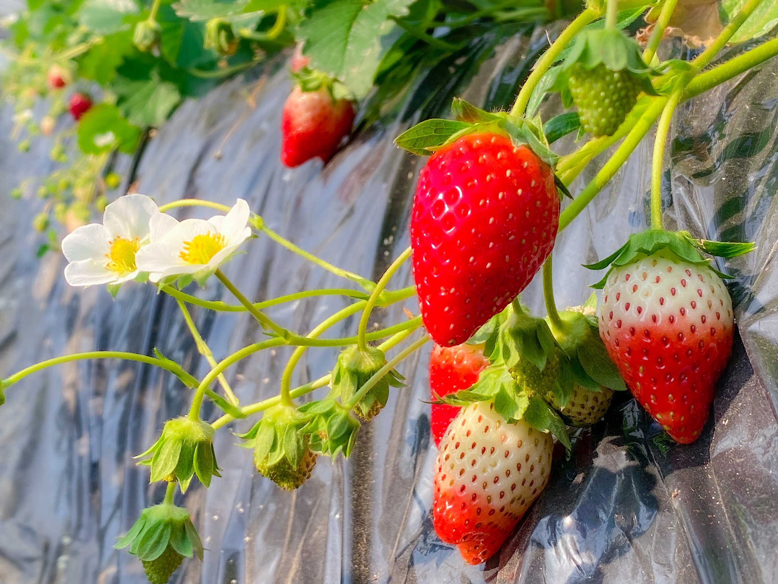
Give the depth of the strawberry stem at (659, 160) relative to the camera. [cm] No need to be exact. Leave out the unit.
25
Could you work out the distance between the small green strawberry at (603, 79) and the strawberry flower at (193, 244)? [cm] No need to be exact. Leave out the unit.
10
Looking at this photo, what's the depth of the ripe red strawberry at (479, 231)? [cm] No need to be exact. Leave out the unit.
22
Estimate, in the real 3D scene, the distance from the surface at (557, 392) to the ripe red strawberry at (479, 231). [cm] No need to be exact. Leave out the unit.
5
